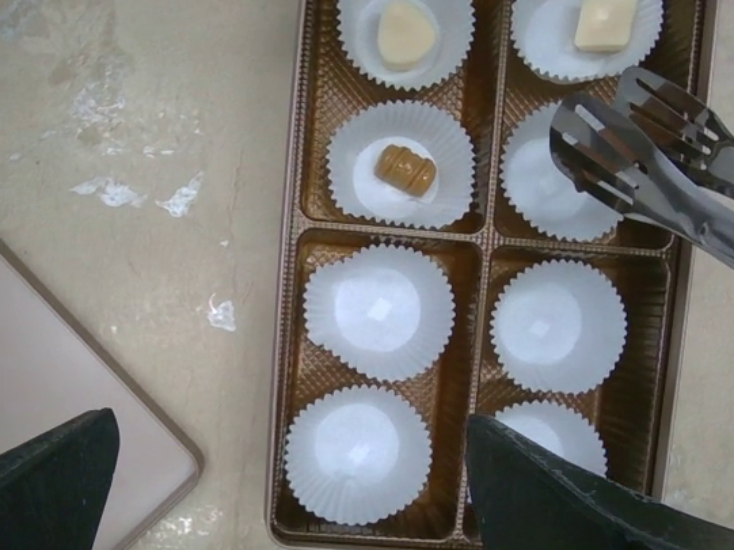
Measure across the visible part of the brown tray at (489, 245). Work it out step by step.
Real size ≈ 20.3 cm
Opposite edges: (281, 267), (684, 290)
Apparent size = √((684 − 281)² + (290 − 267)²) = 404 px
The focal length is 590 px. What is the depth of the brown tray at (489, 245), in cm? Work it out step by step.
Distance from the camera = focal length × real size / apparent size = 590 × 20.3 / 404 = 29.6 cm
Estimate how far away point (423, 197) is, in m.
0.325
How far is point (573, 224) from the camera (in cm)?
31.3
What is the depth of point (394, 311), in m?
0.321
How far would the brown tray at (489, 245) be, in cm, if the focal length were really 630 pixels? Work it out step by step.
Distance from the camera = focal length × real size / apparent size = 630 × 20.3 / 404 = 31.7 cm
